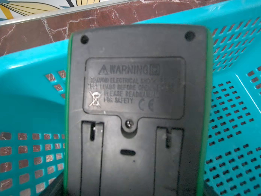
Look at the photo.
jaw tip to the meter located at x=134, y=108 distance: 55mm
